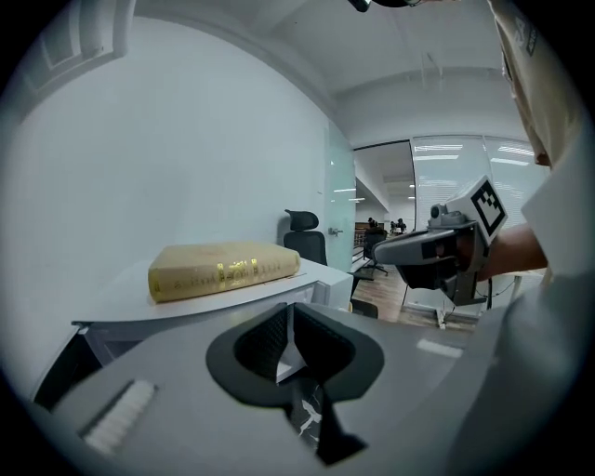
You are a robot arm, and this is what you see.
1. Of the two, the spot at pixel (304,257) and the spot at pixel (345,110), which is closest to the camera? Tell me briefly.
The spot at pixel (304,257) is closer.
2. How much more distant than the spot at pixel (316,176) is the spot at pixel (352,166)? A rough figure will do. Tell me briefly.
The spot at pixel (352,166) is farther by 0.6 m.
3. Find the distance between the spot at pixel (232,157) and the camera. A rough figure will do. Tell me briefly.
Its depth is about 0.7 m.
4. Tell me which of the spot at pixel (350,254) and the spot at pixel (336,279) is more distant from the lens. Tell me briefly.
The spot at pixel (350,254).
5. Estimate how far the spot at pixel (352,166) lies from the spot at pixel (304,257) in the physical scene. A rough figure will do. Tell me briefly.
Close to 1.8 m.
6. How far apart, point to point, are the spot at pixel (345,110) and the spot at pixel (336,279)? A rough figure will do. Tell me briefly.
Just about 3.0 m.
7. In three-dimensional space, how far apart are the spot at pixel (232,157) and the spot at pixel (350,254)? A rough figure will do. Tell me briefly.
Around 1.9 m, point to point.
